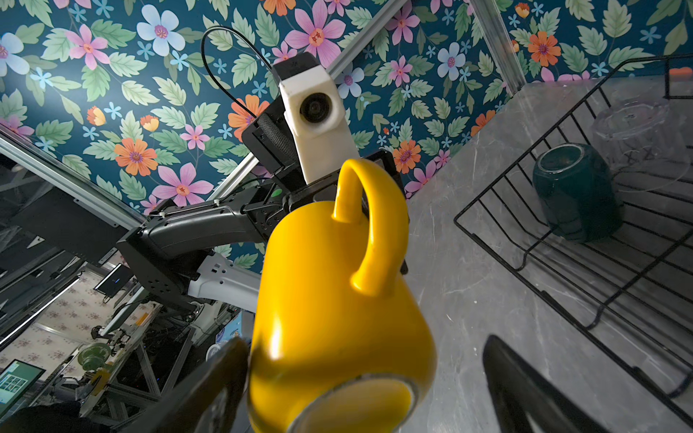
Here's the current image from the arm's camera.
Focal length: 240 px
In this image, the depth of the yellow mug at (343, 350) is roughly 3.1 in.
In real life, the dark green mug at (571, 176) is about 5.0 in long.
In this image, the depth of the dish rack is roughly 11.7 in.
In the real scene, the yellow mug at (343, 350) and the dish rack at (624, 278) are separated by 15.7 in, point to point.
